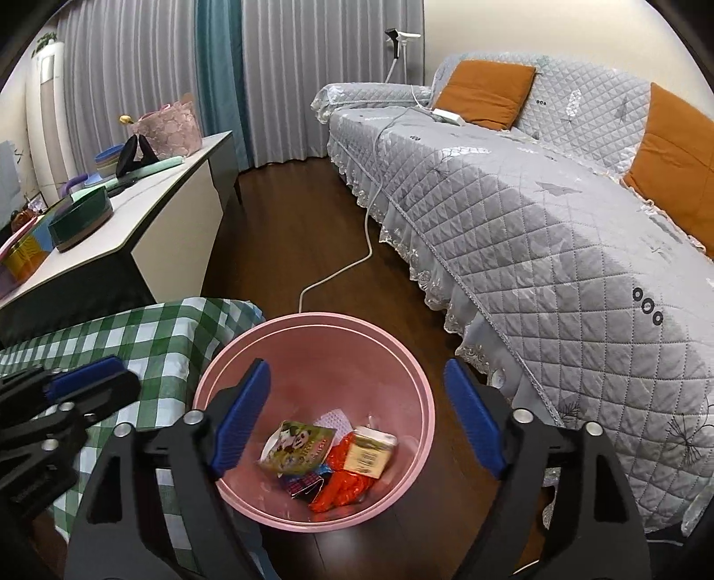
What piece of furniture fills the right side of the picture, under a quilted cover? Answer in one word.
Sofa

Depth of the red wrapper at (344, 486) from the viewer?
307 millimetres.

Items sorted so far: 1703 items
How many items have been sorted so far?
1703 items

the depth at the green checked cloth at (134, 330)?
266 millimetres.

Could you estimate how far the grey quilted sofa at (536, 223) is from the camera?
297 millimetres.

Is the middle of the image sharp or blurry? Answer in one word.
Sharp

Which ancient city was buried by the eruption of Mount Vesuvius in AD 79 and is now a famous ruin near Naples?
Pompeii

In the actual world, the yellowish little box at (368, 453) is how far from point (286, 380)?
156 millimetres.

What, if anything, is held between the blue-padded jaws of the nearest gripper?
Nothing, the jaws are open

